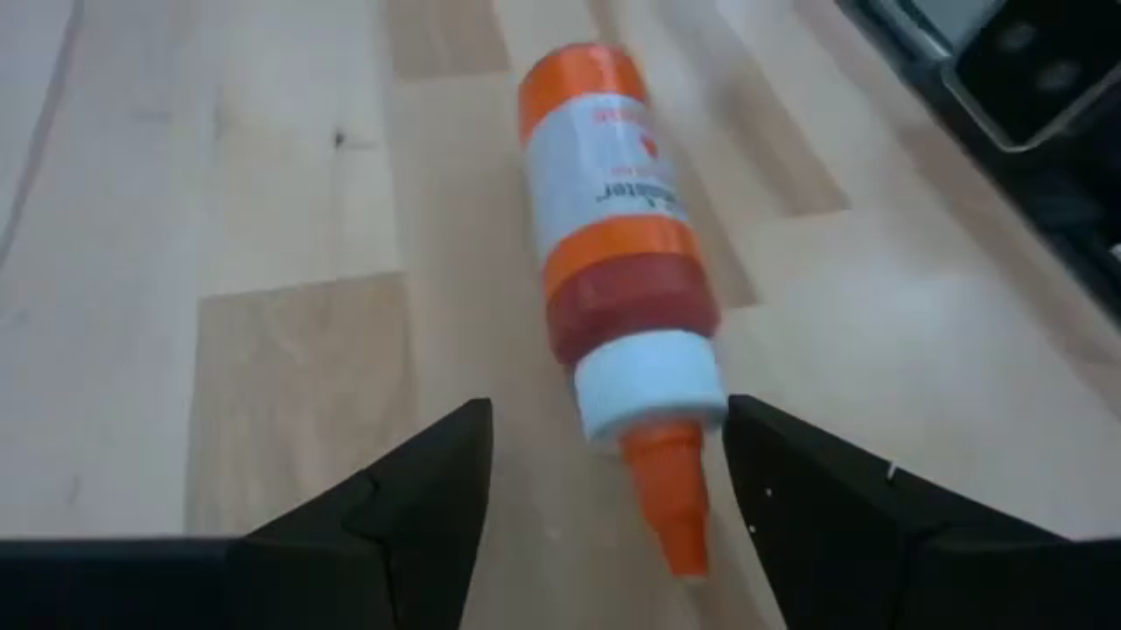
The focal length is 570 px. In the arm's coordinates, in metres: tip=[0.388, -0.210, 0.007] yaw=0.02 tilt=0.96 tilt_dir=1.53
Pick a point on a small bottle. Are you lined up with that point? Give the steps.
Small bottle: pixel (633, 314)
Going straight down, the gripper lands at: (616, 420)
Offset right in the picture ≈ 0.000 m
Offset up in the picture ≈ 0.011 m
Picture right, in the arm's axes = (cos(yaw), sin(yaw)) = (cos(0.02), sin(0.02)) = (1.000, 0.020)
Picture up, in the arm's axes = (-sin(yaw), cos(yaw)) = (-0.020, 1.000)
Move = offset right · picture right + offset up · picture up = 0.000 · (1.000, 0.020) + 0.011 · (-0.020, 1.000) = (0.000, 0.011) m
New position = tip + move = (0.388, -0.210) + (0.000, 0.011) = (0.388, -0.199) m
Distance to move = √(0.000² + 0.011²) = 0.011 m
Lined up (within 0.02 m)? 0.011 < 0.02, so yes
